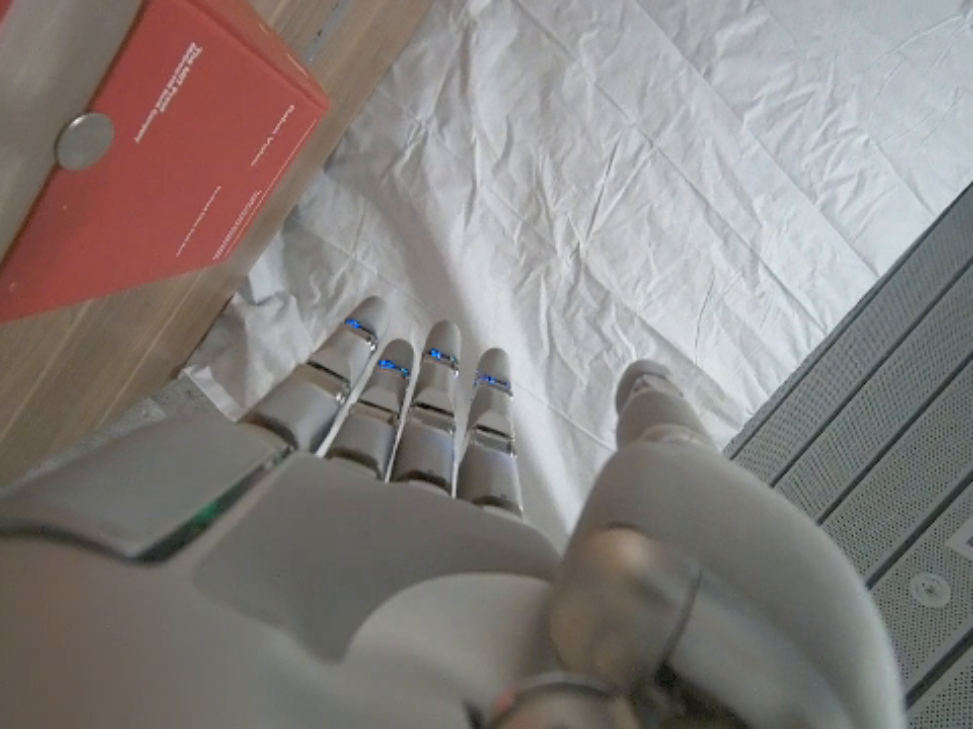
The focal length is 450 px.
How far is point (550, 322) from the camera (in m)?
0.75
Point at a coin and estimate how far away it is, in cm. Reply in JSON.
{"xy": [84, 140], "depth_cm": 16.8}
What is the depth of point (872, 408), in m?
1.40
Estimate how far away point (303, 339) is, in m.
0.68
